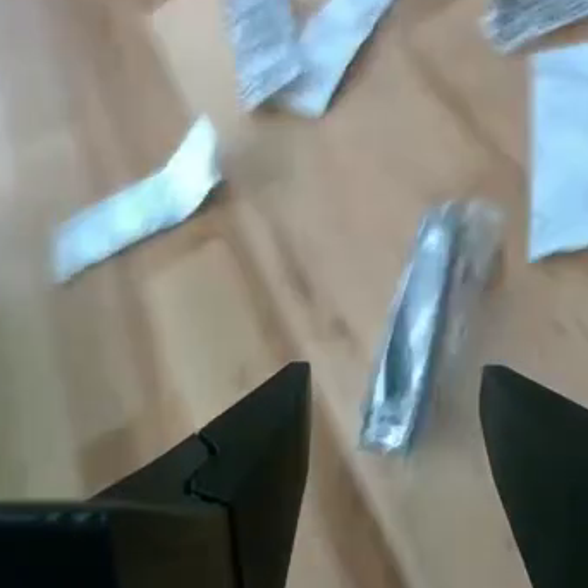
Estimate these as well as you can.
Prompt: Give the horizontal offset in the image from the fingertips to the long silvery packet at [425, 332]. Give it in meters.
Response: 0.013m to the right.

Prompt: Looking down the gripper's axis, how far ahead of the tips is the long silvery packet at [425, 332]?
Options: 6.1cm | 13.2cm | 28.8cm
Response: 6.1cm

